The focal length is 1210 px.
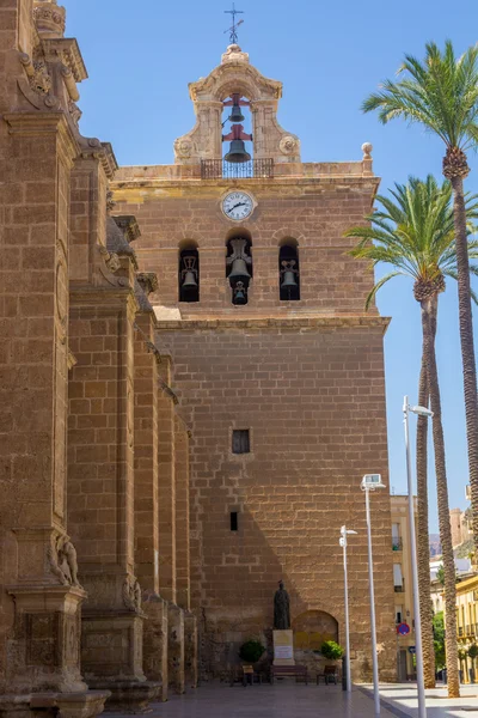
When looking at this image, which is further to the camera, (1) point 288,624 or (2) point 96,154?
(1) point 288,624

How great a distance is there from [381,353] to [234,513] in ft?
18.7

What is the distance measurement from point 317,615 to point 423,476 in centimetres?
524

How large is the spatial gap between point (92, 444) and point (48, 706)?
7.13 m

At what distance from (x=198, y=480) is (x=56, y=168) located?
18.9 m

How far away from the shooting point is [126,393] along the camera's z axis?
60.4 ft

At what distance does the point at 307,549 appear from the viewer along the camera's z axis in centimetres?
3061

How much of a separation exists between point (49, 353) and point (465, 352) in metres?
12.6

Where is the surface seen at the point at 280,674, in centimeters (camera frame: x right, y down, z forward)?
(100, 763, 2928)

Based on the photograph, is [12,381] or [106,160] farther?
[106,160]

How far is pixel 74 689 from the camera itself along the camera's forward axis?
38.9 feet

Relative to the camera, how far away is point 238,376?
31922 millimetres

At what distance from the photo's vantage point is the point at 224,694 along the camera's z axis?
24.1 m

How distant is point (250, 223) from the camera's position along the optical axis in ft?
109

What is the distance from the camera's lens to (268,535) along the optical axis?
30.7 meters

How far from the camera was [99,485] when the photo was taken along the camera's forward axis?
18.1 m

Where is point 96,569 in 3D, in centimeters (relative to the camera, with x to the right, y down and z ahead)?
(-210, 309, 1780)

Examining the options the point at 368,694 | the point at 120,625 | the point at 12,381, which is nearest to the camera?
the point at 12,381

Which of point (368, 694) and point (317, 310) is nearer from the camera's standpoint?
point (368, 694)

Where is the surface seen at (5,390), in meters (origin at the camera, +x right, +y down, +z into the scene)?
(-2.42, 0.33, 12.50)

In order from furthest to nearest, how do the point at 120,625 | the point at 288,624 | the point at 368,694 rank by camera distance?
the point at 288,624, the point at 368,694, the point at 120,625

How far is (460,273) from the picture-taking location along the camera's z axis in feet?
79.0

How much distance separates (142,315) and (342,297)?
411 inches
